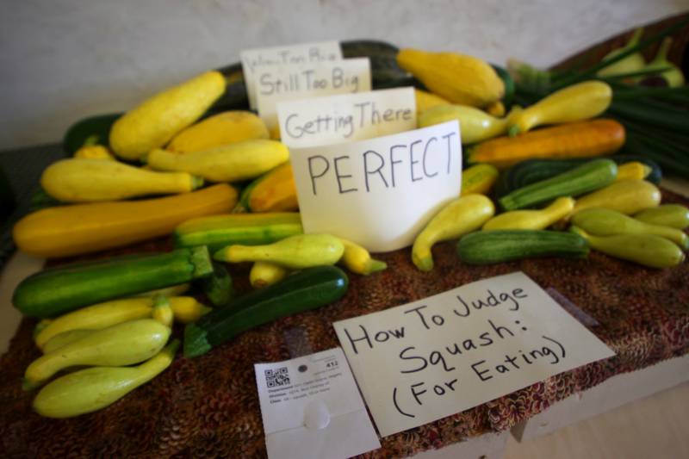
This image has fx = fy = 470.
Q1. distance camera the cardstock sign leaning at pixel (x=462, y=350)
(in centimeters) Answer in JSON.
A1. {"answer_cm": 53.1}

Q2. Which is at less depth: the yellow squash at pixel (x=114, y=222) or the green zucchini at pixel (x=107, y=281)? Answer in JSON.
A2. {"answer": "green zucchini"}

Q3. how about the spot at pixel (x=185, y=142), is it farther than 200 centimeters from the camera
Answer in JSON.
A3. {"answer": false}

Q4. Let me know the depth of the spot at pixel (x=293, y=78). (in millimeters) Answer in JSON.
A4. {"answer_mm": 875}

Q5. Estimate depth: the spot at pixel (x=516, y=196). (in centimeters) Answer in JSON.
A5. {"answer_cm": 68.8}

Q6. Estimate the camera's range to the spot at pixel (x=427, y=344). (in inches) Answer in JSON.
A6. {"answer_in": 21.3}

